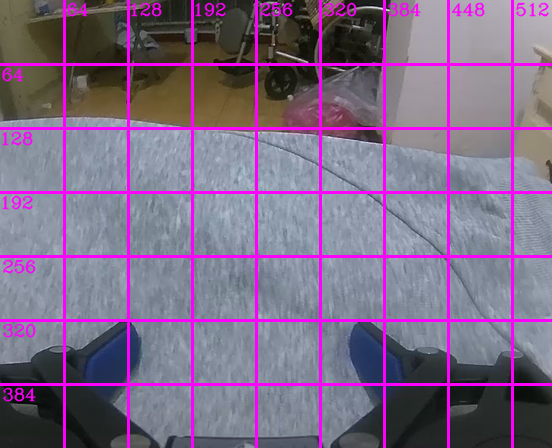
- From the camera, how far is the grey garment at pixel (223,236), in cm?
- 16.1 centimetres
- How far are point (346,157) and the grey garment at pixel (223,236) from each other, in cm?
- 8.0 centimetres
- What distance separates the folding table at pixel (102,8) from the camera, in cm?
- 126.3 centimetres
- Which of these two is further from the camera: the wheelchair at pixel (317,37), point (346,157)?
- The wheelchair at pixel (317,37)
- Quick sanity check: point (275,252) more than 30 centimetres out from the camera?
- No
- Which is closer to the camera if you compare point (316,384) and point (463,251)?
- Point (316,384)
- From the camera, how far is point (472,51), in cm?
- 99.2 centimetres
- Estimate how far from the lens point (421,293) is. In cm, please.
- 14.9 centimetres
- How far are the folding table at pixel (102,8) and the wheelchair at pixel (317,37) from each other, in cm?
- 85.7 centimetres
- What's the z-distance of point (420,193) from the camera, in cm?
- 18.7 centimetres
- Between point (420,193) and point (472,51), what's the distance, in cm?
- 108.7 centimetres
